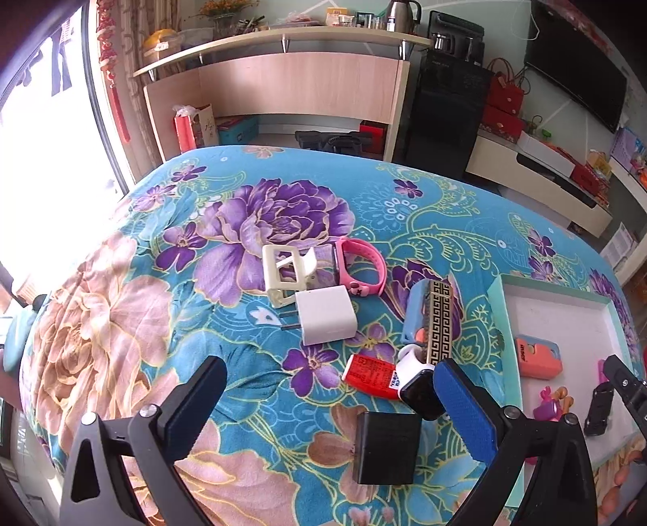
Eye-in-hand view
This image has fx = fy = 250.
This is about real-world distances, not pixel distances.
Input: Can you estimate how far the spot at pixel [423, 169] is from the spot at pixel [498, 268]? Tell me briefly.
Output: That's roughly 1096 mm.
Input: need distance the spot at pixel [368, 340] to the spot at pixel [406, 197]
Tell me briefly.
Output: It's about 215 mm.
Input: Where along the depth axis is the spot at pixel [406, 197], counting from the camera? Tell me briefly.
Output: It's roughly 316 mm from the lens.
